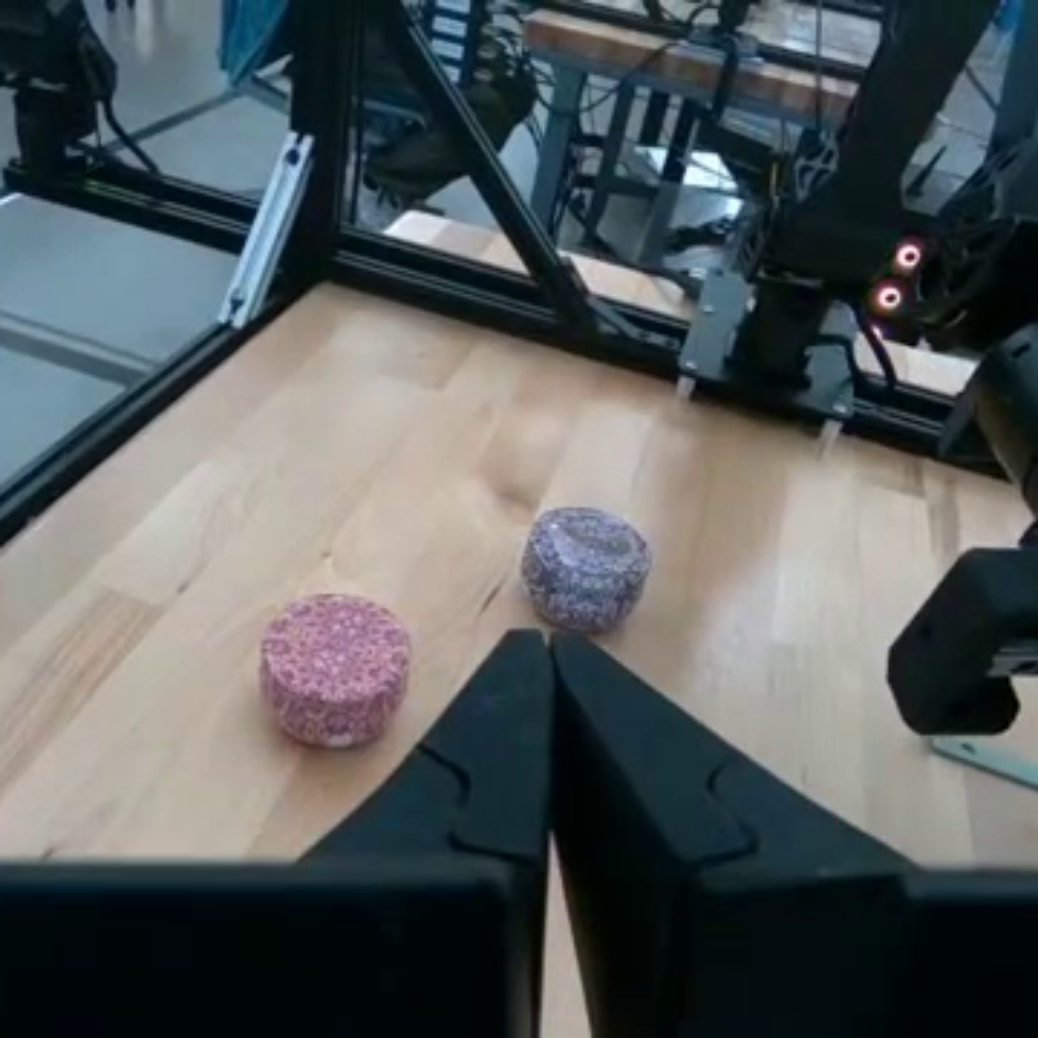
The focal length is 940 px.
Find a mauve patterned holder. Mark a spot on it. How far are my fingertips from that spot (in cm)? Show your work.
Where the fingertips would meet: pixel (555, 673), depth ≈ 10.9 cm
Mauve patterned holder: pixel (338, 647), depth ≈ 38.8 cm
Ahead = object depth − fingertip depth = 38.8 − 10.9 = 27.9 cm
Right of the fingertips ≈ -6.3 cm
Down from the fingertips ≈ 3.7 cm
Total distance = √(ahead² + right² + down²) = √(27.9² + (-6.3)² + 3.7²) = 28.8 cm
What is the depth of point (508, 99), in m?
2.000
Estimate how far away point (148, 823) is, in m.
0.354
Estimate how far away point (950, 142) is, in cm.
53.2
